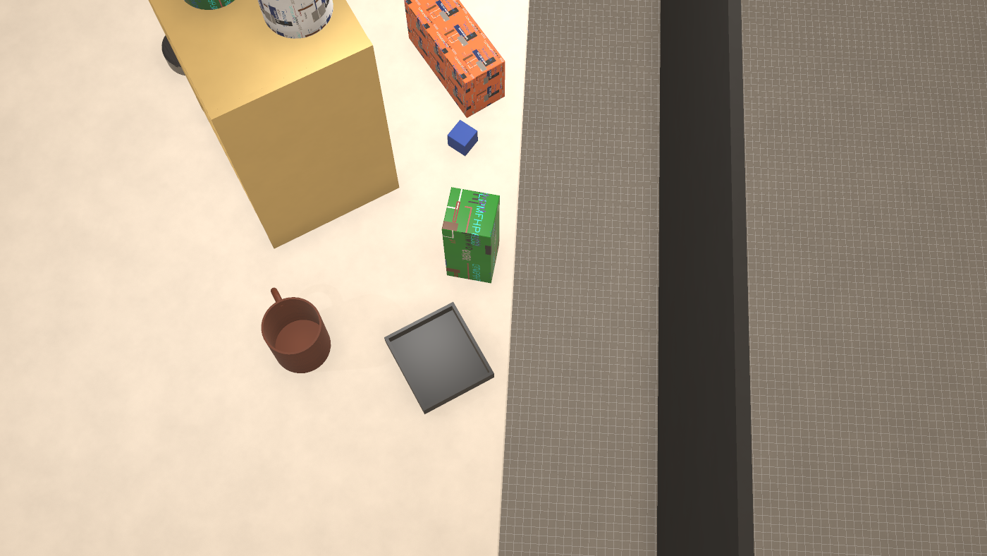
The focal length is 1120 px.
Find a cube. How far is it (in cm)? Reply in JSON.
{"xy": [462, 137], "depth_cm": 175.3}
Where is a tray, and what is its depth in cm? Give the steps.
Position in the image: (439, 358)
Edges: (404, 376), (474, 338)
Apparent size = √((474 − 404)² + (376 − 338)²) = 80 px
Real size ≈ 11.8 cm
Distance from the camera = focal length × real size / apparent size = 1120 × 11.8 / 80 = 165.2 cm
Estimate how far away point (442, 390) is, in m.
1.64
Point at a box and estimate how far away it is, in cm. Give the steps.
Position in the image: (471, 234)
Edges: (442, 230), (498, 240)
Apparent size = √((498 − 442)² + (240 − 230)²) = 57 px
Real size ≈ 8.3 cm
Distance from the camera = focal length × real size / apparent size = 1120 × 8.3 / 57 = 163.1 cm
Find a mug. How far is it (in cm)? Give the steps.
Position in the image: (295, 334)
Edges: (261, 321), (330, 348)
Apparent size = √((330 − 261)² + (348 − 321)²) = 74 px
Real size ≈ 10.5 cm
Distance from the camera = focal length × real size / apparent size = 1120 × 10.5 / 74 = 158.9 cm
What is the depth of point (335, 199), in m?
1.68
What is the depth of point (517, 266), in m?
2.42
